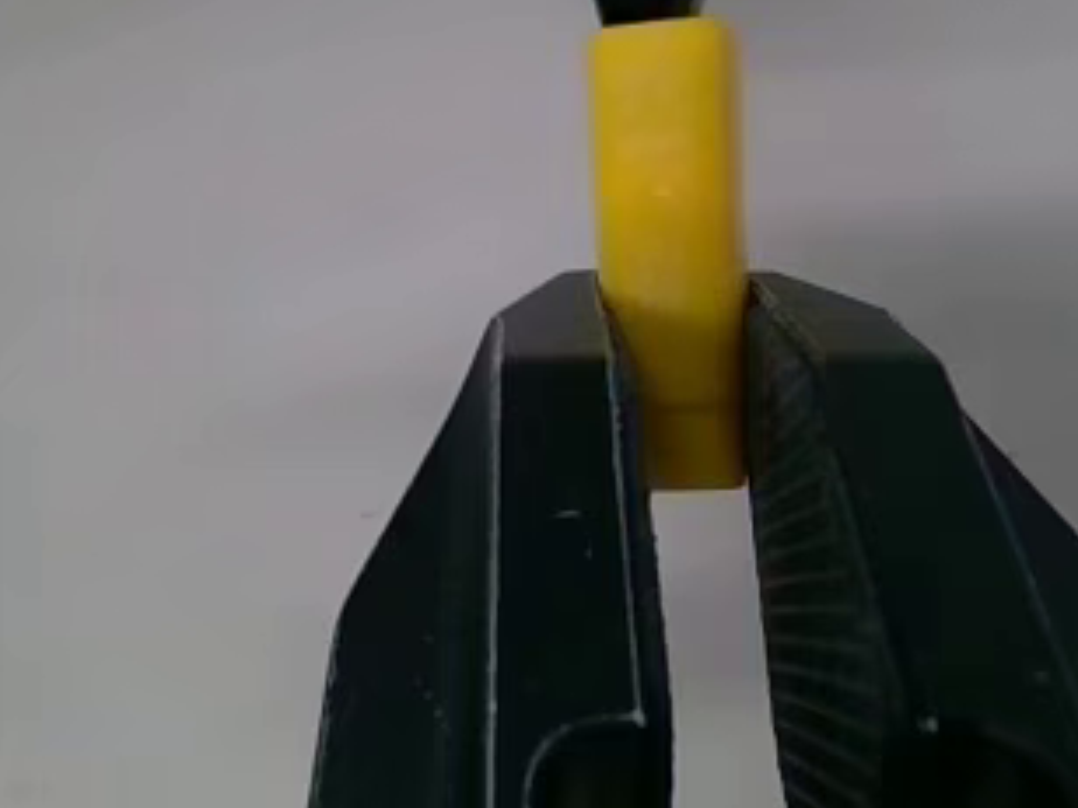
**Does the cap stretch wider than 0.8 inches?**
no

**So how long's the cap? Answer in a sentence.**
At its longest, the cap measures roughly 1.2 inches.

